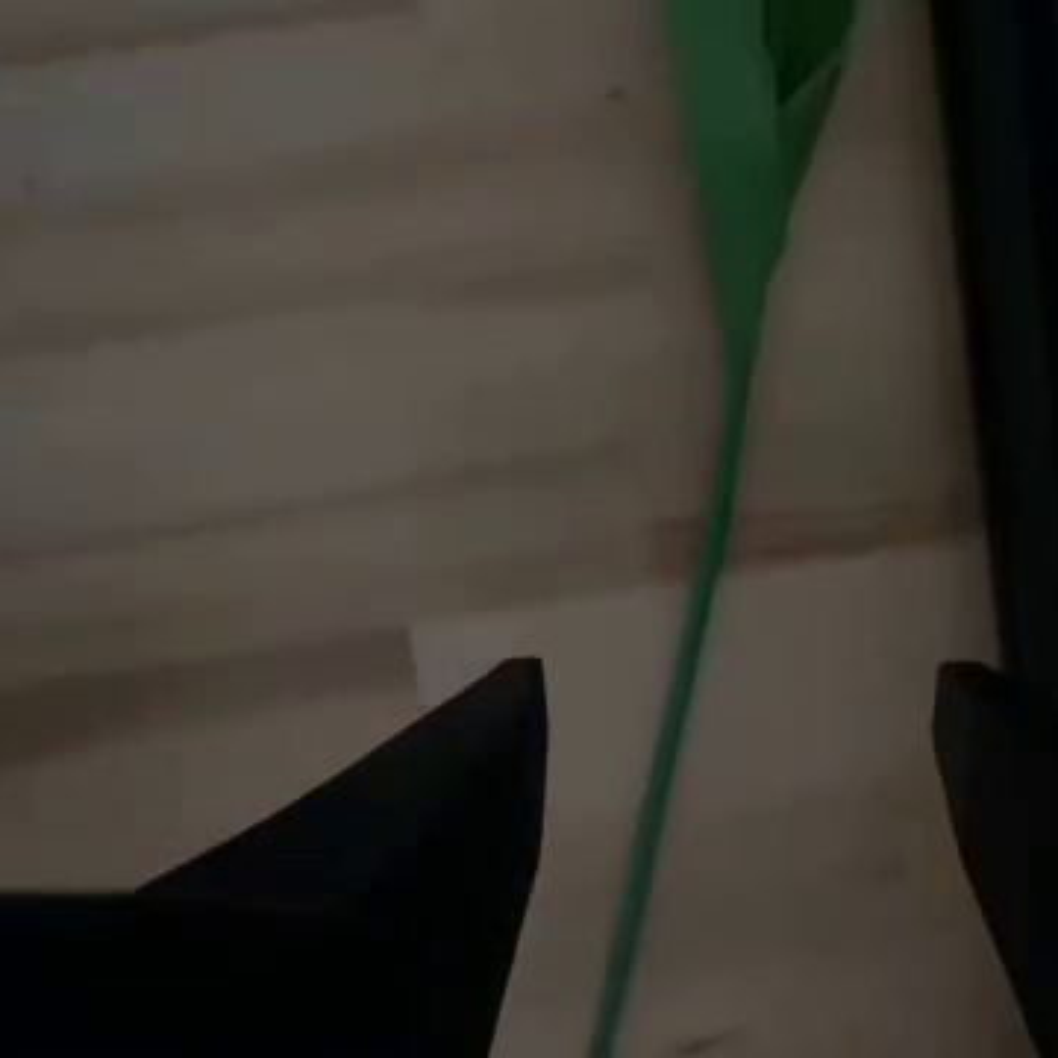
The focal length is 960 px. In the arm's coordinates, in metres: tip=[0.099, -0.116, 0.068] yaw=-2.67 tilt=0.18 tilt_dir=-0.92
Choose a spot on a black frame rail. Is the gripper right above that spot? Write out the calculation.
Black frame rail: at (1050, 324)
Where the gripper would land: (727, 549)
Error right in the picture ≈ 0.055 m
Error up in the picture ≈ 0.044 m
Picture right, in the arm's axes = (cos(yaw), sin(yaw)) = (cos(-2.67), sin(-2.67)) = (-0.891, -0.454)
Picture up, in the arm's axes = (-sin(yaw), cos(yaw)) = (0.454, -0.891)
Move = error right × picture right + error up × picture up = 0.055 × (-0.891, -0.454) + 0.044 × (0.454, -0.891) = (-0.029, -0.064) m
Goal = tip + move = (0.099, -0.116) + (-0.029, -0.064) = (0.070, -0.180) m
Length of the move = √((-0.029)² + (-0.064)²) = 0.070 m
Lined up (within 0.02 m)? 0.070 ≥ 0.02, so no
